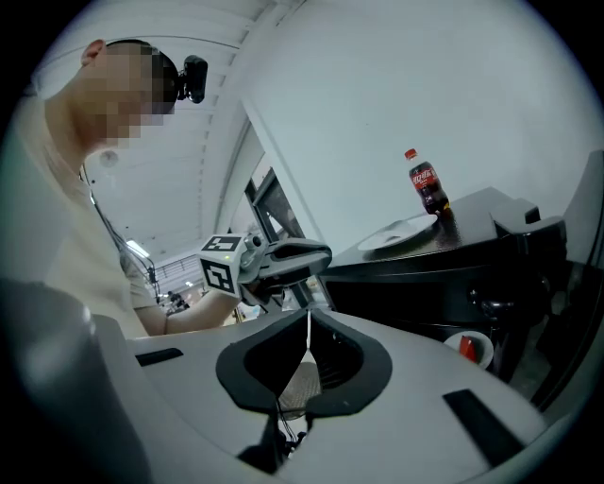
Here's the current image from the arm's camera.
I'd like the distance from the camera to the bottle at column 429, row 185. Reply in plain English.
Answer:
I'd say 0.245 metres.
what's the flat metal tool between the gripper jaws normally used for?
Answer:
flipping or lifting food
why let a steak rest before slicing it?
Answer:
Resting lets the juices settle so less runs out when you cut it.
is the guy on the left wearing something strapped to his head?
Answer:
Yes, there's a black device strapped to his head.
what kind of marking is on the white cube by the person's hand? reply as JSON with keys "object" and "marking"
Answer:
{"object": "white cube", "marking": "black and white square fiducial markers"}
